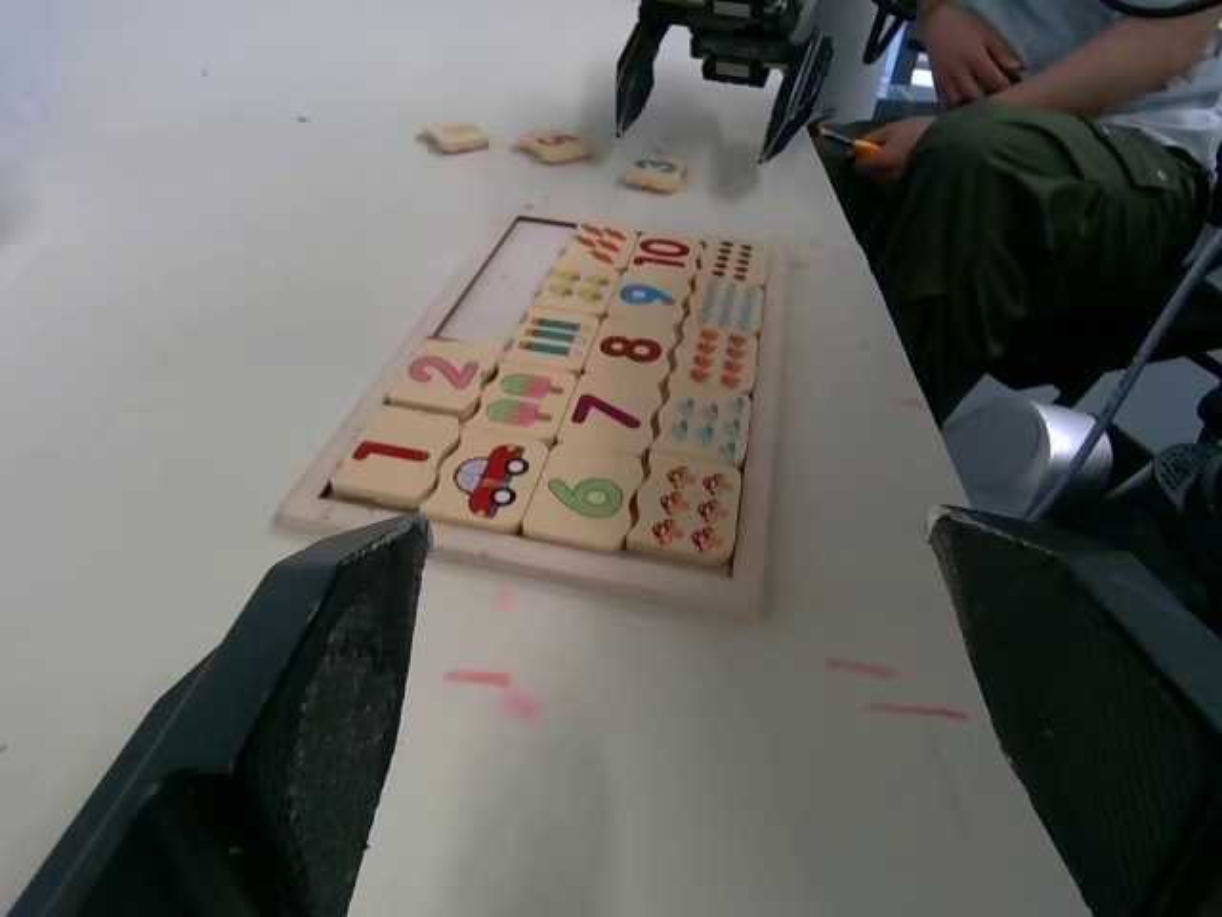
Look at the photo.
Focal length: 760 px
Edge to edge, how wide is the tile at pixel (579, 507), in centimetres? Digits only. 2.6
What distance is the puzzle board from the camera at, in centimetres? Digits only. 23.4
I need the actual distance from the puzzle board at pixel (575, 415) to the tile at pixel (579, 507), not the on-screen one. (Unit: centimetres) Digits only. 4.0
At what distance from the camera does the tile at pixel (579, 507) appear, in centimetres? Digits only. 20.4
